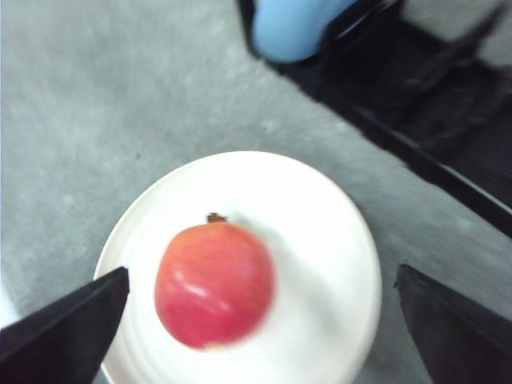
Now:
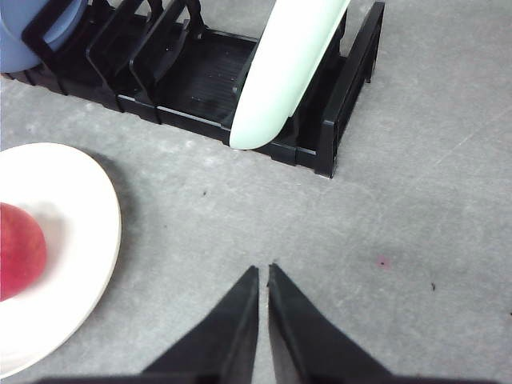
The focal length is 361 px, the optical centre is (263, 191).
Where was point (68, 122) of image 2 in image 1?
[312, 137]
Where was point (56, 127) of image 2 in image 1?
[296, 137]
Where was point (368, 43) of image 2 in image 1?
out of view
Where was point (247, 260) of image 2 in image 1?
out of view
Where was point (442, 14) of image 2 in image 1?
out of view
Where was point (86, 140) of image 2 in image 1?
[330, 167]
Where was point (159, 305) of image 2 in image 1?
out of view
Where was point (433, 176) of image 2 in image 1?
out of view
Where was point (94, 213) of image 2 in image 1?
[331, 269]
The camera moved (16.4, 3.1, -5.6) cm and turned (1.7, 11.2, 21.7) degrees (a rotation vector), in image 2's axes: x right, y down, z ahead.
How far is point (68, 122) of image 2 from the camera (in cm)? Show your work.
Same point in image 1: (312, 137)
Lens distortion: small
Without the rotation = (312, 137) rotated by (-1.7, -11.2, -21.7) degrees = (221, 147)
Shift in x = 221 - 68 = 153 px
Pixels from centre = 221 - 263 = -42 px
Depth = (focal length * move right - pixels from centre * move ahead) / shift = (361 * 16.4 - (-42) * (-5.6)) / 153 = (5920.4 - 235.2) / 153 = 5685.2 / 153 = 37.2 cm
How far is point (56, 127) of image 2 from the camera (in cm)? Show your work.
Same point in image 1: (296, 137)
Lens distortion: small
Without the rotation = (296, 137) rotated by (-1.7, -11.2, -21.7) degrees = (206, 152)
Shift in x = 206 - 56 = 150 px
Pixels from centre = 206 - 263 = -57 px
Depth = (focal length * move right - pixels from centre * move ahead) / shift = (361 * 16.4 - (-57) * (-5.6)) / 150 = (5920.4 - 319.2) / 150 = 5601.2 / 150 = 37.3 cm
